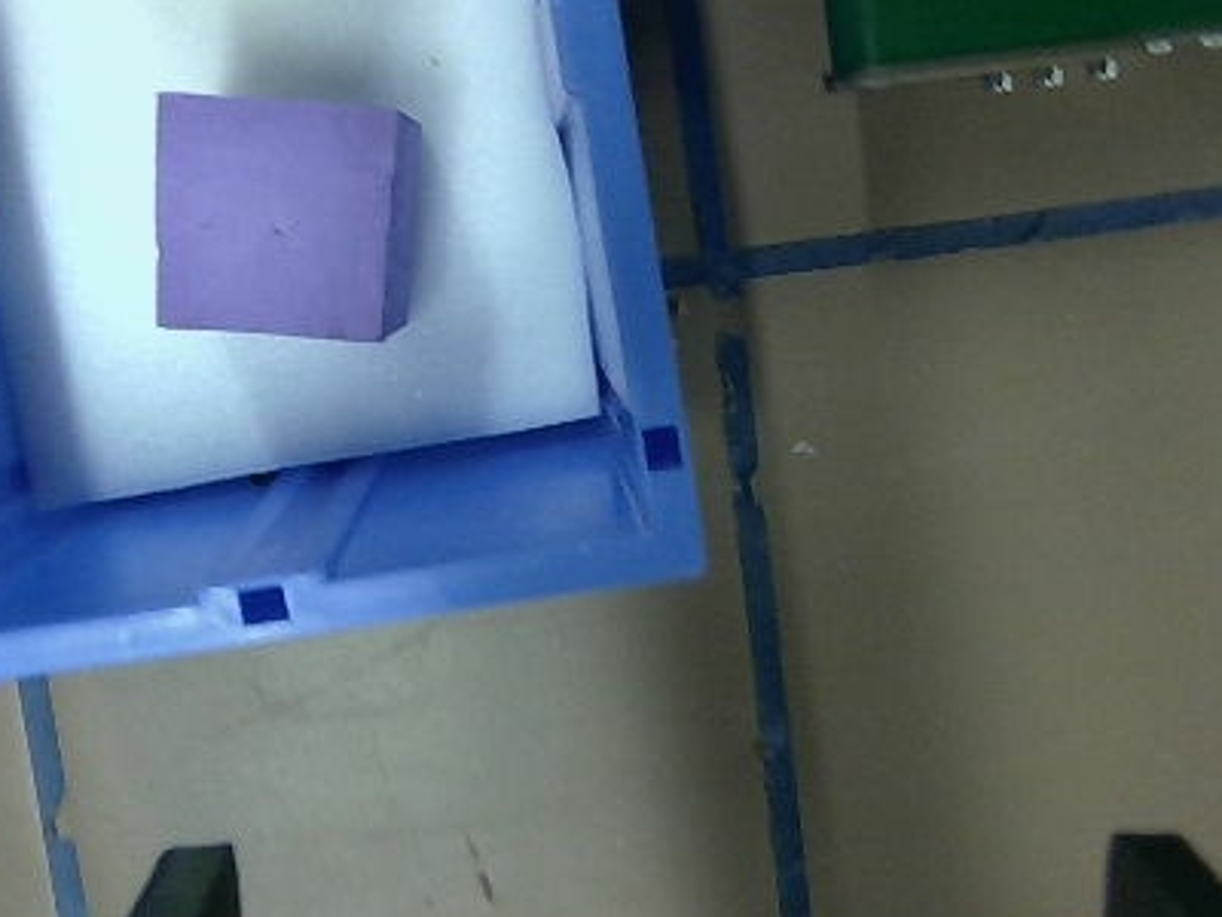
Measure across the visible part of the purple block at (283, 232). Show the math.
Actual span ≈ 6.0 cm
Endpoints: (278, 334), (291, 99)
Span in the image = √((291 - 278)² + (334 - 99)²) = 235 px
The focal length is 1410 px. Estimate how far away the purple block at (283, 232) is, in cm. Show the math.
Distance = focal length × actual span / span in the image = 1410 × 6.0 / 235 = 36.0 cm
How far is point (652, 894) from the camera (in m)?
0.478
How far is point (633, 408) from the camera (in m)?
0.319
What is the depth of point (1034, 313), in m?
0.456
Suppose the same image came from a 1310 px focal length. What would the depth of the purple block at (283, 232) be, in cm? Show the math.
Distance = focal length × actual span / span in the image = 1310 × 6.0 / 235 = 33.4 cm
